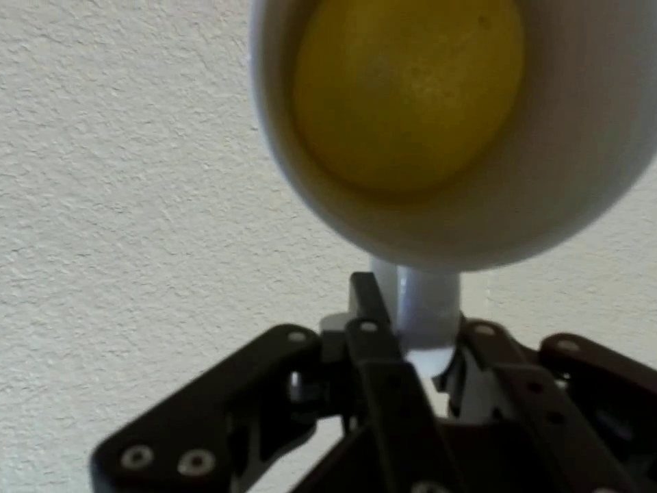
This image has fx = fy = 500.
Camera-to-point 377,375 range? 10 cm.
I want to know how far point 615,366 is from point 70,366. 36 cm.
Measure how far point 377,375 and point 517,324 are from each other. 36 cm.
I want to know how far point 70,366 is from the camera. 36 cm.
Is point 517,324 more in the foreground than point 615,366? (yes/no) No.
What's the distance from my viewpoint to point 198,113? 37 cm.
Depth-wise, point 639,205 or point 59,226: which comes first? Point 59,226.
Estimate how far point 198,113 lies from point 59,226 in the physical scene. 13 cm.
